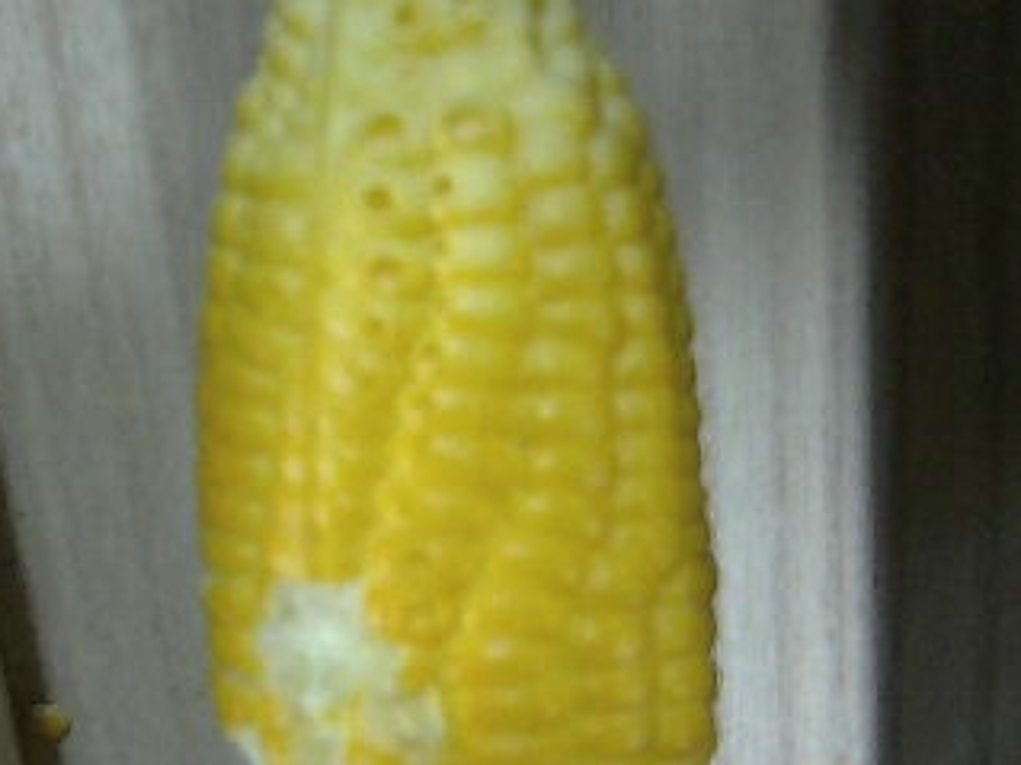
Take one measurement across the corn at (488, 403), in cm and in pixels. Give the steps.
Actual span ≈ 4.1 cm
Opposite edges: (196, 419), (695, 393)
Span in pixels = √((695 - 196)² + (419 - 393)²) = 500 px
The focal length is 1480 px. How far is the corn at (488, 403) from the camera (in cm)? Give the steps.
Depth = focal length · actual span / span in pixels = 1480 · 4.1 / 500 = 12.1 cm
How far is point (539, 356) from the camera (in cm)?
11.4
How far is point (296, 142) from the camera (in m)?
0.12
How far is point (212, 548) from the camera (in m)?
0.13
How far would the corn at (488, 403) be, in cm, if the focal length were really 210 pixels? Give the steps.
Depth = focal length · actual span / span in pixels = 210 · 4.1 / 500 = 1.7 cm
